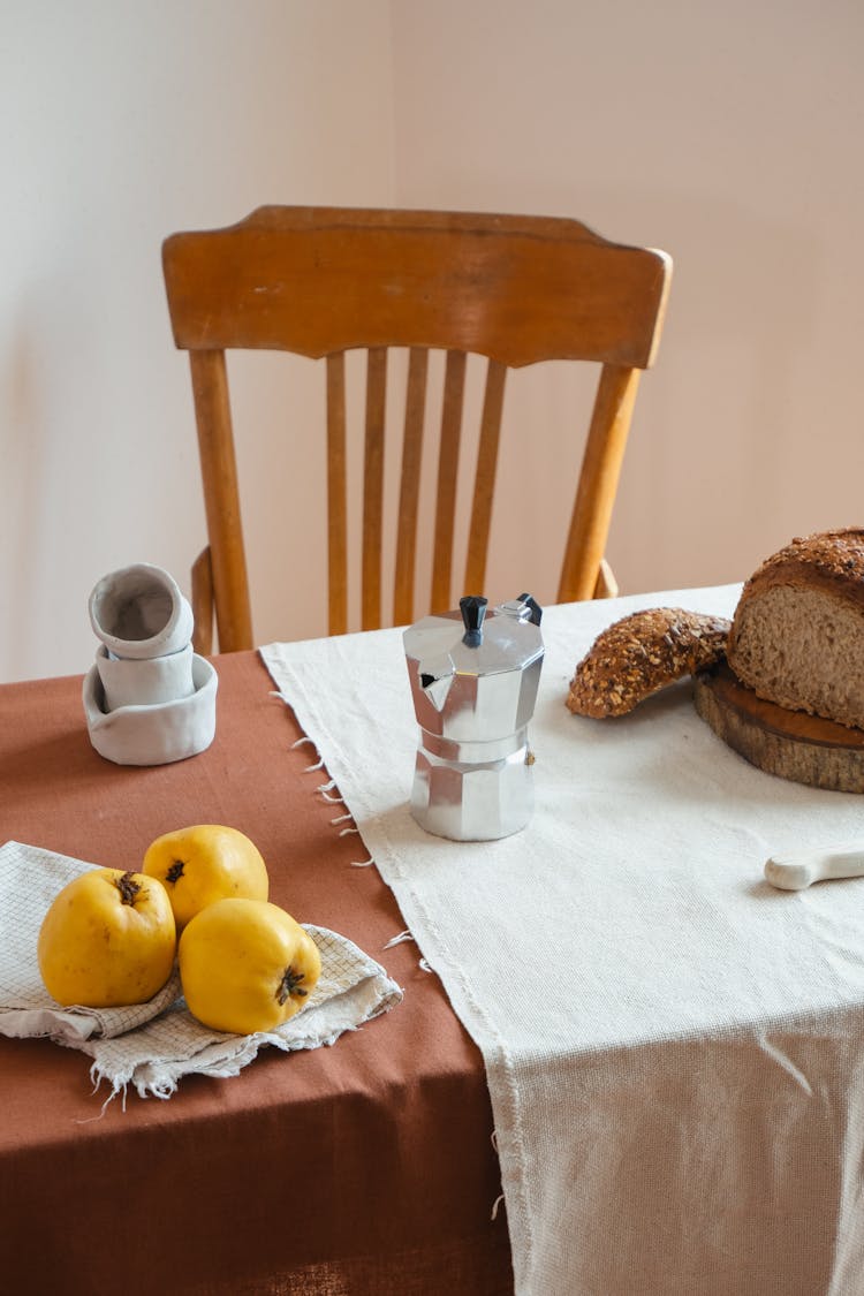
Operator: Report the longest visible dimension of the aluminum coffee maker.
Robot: Around 0.5 ft
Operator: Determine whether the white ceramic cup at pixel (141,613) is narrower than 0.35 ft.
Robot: Yes
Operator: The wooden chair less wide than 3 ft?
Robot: Yes
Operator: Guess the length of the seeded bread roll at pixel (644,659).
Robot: Around 0.4 ft
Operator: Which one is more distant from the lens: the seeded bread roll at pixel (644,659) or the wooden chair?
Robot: The wooden chair
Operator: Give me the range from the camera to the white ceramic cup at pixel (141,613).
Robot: Around 4.6 ft
